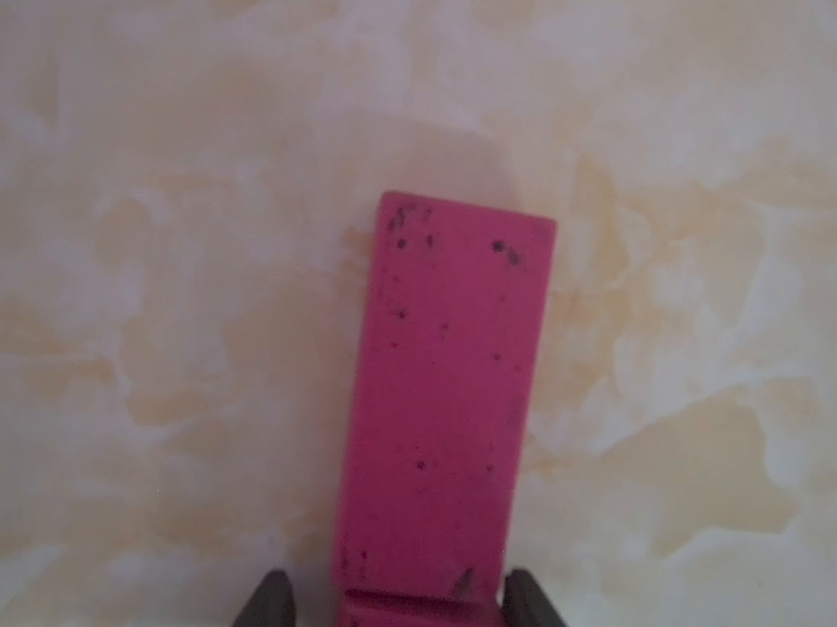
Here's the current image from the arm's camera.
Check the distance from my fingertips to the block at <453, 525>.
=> 28 mm
